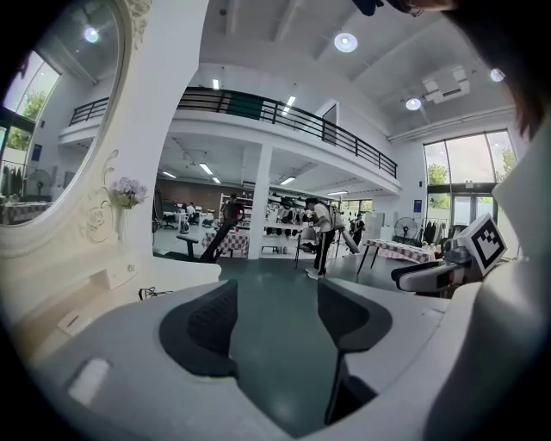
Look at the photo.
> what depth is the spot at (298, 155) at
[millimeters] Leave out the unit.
2719
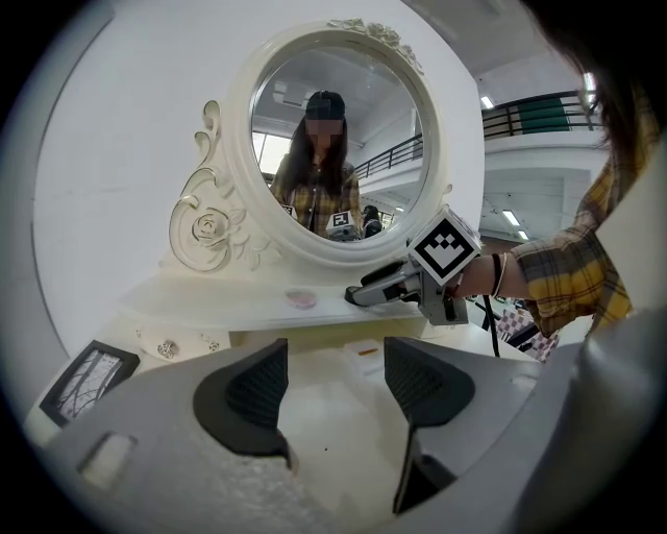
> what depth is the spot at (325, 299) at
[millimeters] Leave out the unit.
272
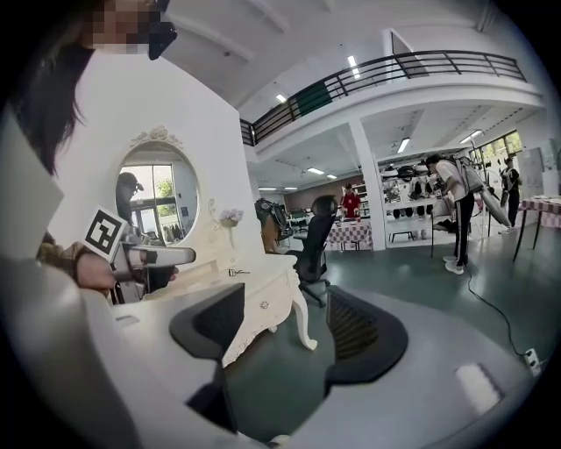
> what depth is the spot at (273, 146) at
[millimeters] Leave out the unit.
2952
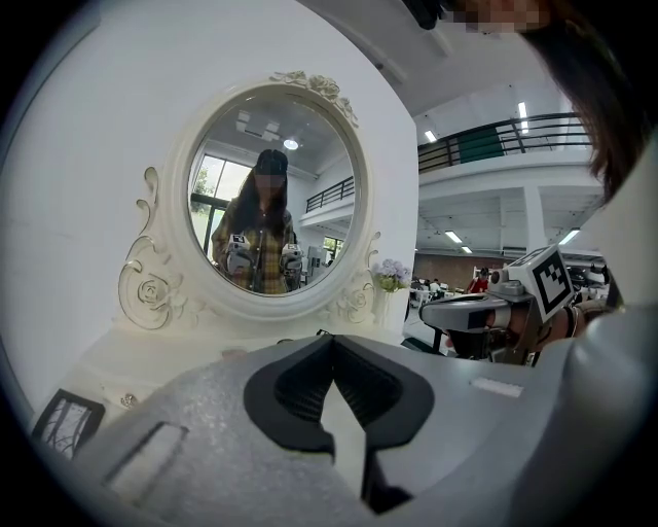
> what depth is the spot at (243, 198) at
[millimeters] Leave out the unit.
313
